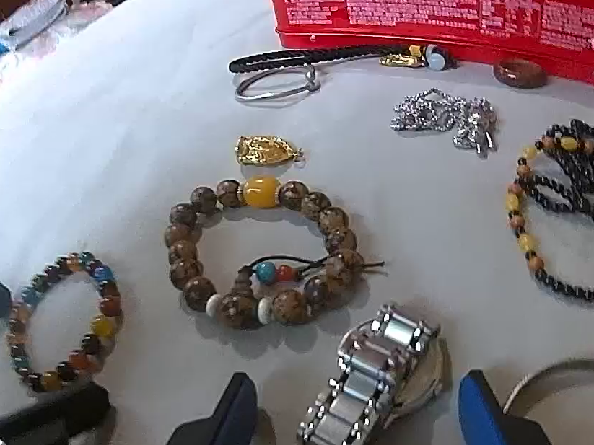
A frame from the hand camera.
If the watch were shoved straight toward the gold pendant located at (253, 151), which way would it slide in the camera's view, right or left?

left

Suppose someone exchanges the positions of the watch and the gold pendant; where would the watch sit relative to the gold pendant in the photo, right or left?

left

To bring the camera into contact with one of the watch or the gold pendant, which needs more travel?

the gold pendant

If the gripper traveled in a straight line from the camera to each object, which trip would be shorter, the watch or the gold pendant?

the watch

